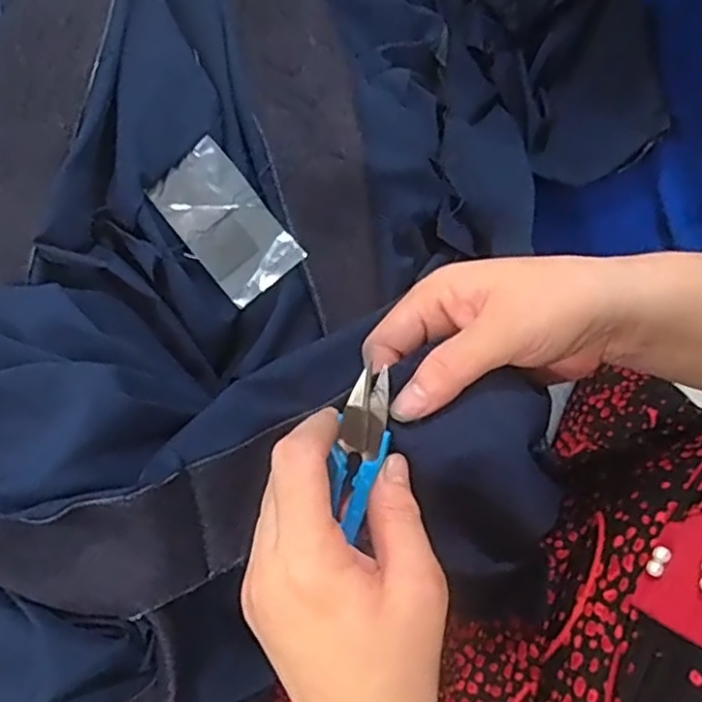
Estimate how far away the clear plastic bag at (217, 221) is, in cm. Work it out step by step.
Endpoints: (179, 163), (276, 283)
Physical size: about 9.3 cm
Size in the image = sqrt((276 - 179)^2 + (283 - 163)^2) = 154 px
Focal length: about 680 px
Distance from the camera = focal length * physical size / size in the image = 680 * 9.3 / 154 = 41.1 cm
